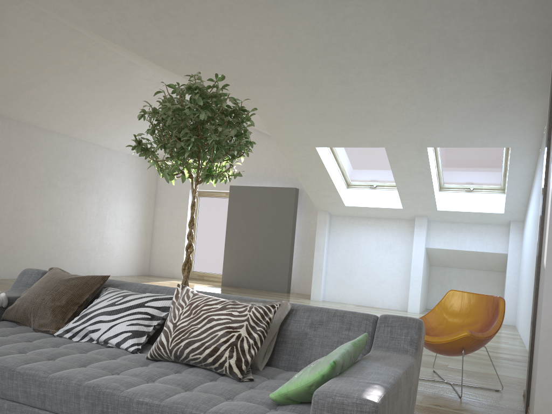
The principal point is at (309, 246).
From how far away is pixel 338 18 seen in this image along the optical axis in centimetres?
482

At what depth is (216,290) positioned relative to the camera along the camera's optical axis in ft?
31.2

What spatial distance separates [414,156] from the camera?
6.79 meters

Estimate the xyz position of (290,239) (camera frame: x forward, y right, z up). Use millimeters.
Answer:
(10116, -398, 150)

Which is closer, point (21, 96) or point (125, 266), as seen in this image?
point (21, 96)

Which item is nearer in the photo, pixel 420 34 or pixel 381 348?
pixel 381 348

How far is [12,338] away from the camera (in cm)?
232

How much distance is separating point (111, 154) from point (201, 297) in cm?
932

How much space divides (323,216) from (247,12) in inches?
182

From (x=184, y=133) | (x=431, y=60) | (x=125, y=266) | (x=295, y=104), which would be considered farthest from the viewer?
(x=125, y=266)

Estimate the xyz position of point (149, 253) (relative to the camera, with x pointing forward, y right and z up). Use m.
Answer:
(11.75, -3.93, -0.17)

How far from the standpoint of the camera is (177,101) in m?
3.11

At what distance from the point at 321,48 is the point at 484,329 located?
11.3ft

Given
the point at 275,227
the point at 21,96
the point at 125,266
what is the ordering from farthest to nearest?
the point at 125,266 > the point at 275,227 > the point at 21,96

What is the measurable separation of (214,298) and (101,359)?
0.55 metres

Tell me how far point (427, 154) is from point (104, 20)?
4413mm

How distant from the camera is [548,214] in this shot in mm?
2917

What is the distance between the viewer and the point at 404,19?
4666mm

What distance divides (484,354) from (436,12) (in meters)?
3.48

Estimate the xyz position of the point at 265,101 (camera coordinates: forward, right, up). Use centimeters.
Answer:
(636, -58, 193)

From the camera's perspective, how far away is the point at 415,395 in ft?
6.75

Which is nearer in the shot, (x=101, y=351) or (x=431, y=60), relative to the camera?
(x=101, y=351)

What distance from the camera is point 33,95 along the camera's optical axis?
775 cm
